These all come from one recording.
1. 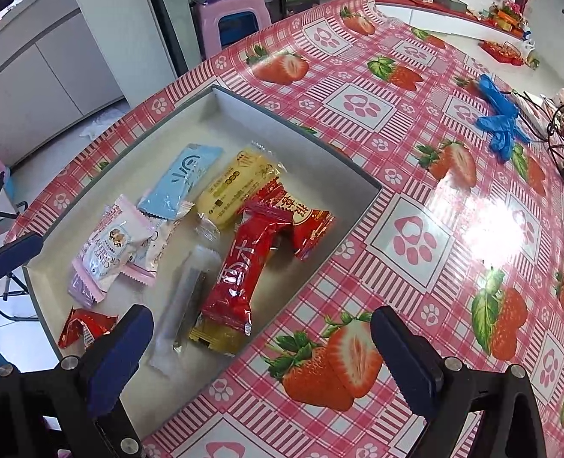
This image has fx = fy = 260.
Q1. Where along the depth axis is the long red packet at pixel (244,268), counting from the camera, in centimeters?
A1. ~16.3 cm

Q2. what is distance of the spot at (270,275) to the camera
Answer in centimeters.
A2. ~19.8 cm

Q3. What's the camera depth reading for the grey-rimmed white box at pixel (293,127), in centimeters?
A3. ~22.3 cm

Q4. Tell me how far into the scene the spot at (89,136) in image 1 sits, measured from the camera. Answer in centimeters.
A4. ~101.4 cm

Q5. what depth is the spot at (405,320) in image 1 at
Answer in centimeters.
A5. ~18.6 cm

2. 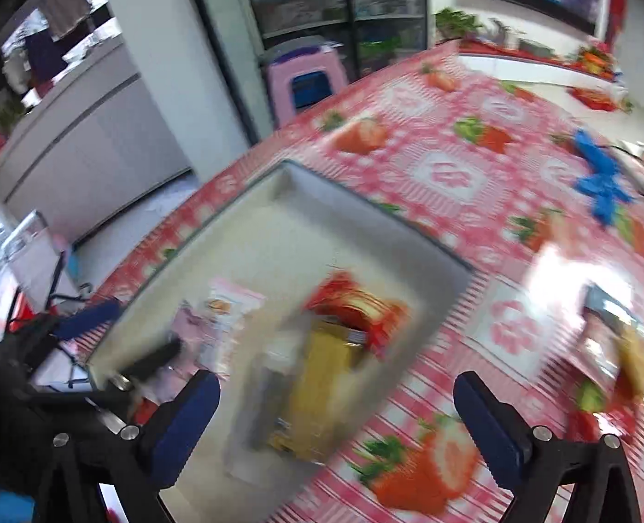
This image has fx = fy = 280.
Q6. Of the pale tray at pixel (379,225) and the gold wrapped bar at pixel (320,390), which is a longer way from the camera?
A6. the pale tray

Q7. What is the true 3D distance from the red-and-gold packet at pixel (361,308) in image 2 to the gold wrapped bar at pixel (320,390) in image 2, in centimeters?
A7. ~5.9 cm

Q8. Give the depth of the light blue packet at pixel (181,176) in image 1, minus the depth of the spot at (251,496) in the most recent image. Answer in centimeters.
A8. 6.9 cm

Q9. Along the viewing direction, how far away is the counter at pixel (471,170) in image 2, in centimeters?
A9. ~27.2 cm

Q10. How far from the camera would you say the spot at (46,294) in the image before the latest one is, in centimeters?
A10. ~17.3 cm

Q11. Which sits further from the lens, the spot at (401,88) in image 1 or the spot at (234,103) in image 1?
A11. the spot at (401,88) in image 1

